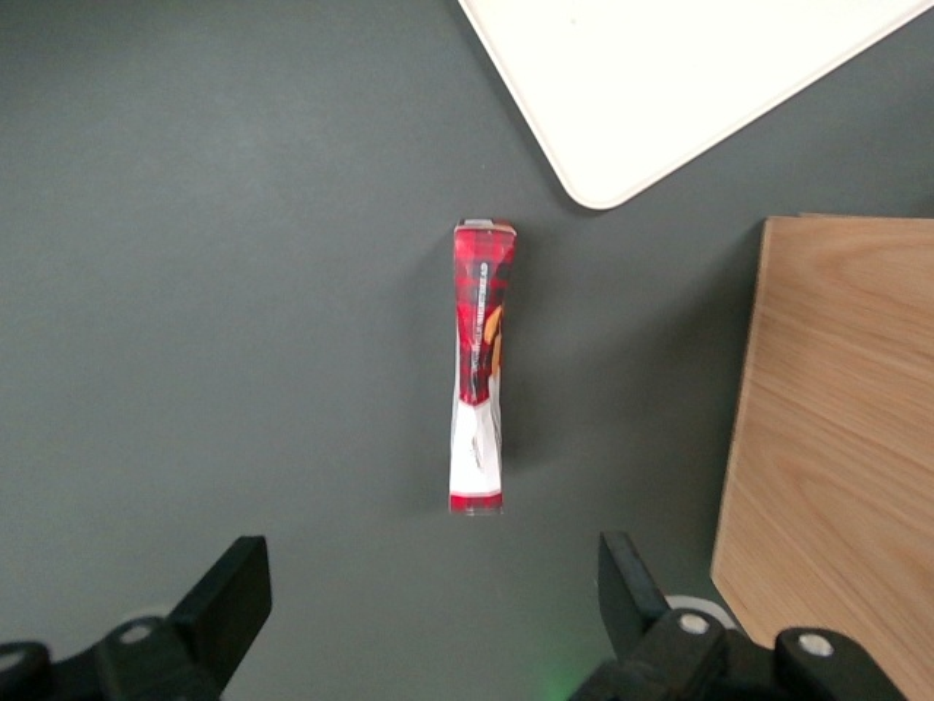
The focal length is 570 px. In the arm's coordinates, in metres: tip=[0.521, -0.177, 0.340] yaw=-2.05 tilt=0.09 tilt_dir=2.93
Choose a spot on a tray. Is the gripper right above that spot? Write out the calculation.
Tray: at (657, 88)
Spot straight below the gripper: (445, 322)
Offset right in the image: about 0.170 m
Offset up in the image: about 0.183 m
Image right, in the arm's axes = (cos(yaw), sin(yaw)) = (cos(-2.05), sin(-2.05)) = (-0.461, -0.887)
Image up, in the arm's axes = (-sin(yaw), cos(yaw)) = (0.887, -0.461)
Move = offset right * image right + offset up * image up = 0.170 * (-0.461, -0.887) + 0.183 * (0.887, -0.461) = (0.084, -0.235) m
Target = tip + move = (0.521, -0.177) + (0.084, -0.235) = (0.605, -0.412) m
Distance to move = sqrt(0.084^2 + (-0.235)^2) = 0.250 m
Lined up (within 0.02 m)? 0.250 >= 0.02, so no
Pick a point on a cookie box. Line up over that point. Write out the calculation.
Cookie box: at (480, 365)
Spot straight below the gripper: (445, 322)
Offset right in the image: about 0.026 m
Offset up in the image: about -0.010 m
Image right, in the arm's axes = (cos(yaw), sin(yaw)) = (cos(-2.05), sin(-2.05)) = (-0.461, -0.887)
Image up, in the arm's axes = (-sin(yaw), cos(yaw)) = (0.887, -0.461)
Move = offset right * image right + offset up * image up = 0.026 * (-0.461, -0.887) + (-0.010) * (0.887, -0.461) = (-0.021, -0.018) m
Target = tip + move = (0.521, -0.177) + (-0.021, -0.018) = (0.500, -0.195) m
Distance to move = sqrt((-0.021)^2 + (-0.018)^2) = 0.028 m
Lined up to begin with (within 0.02 m)? 0.028 >= 0.02, so no
